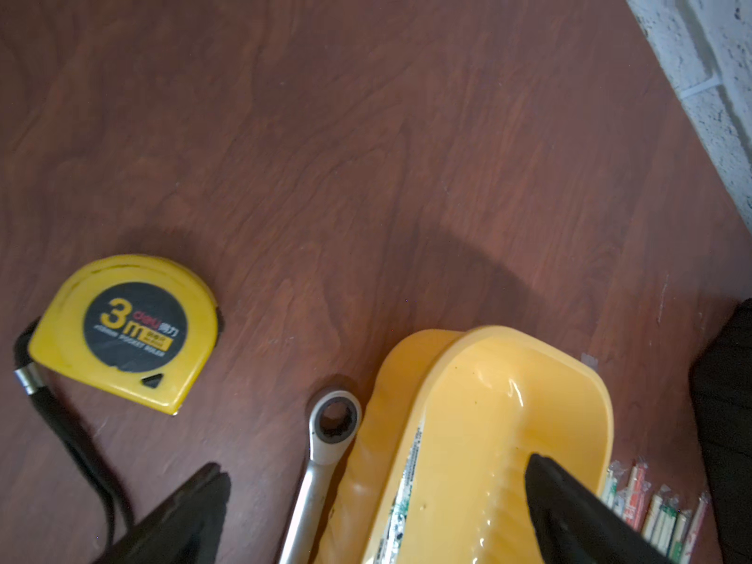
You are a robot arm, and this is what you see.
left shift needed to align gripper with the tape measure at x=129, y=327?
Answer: yes
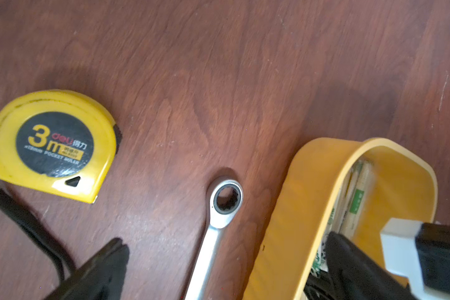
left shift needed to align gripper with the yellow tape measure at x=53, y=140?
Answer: yes
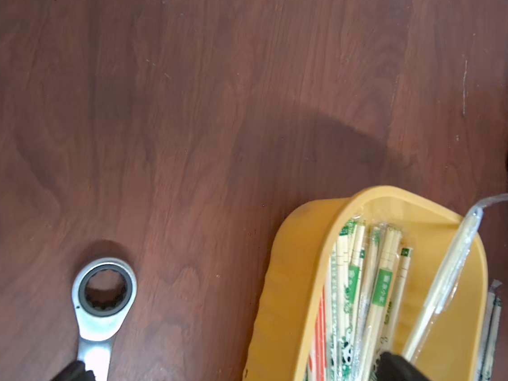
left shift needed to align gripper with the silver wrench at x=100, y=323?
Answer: yes
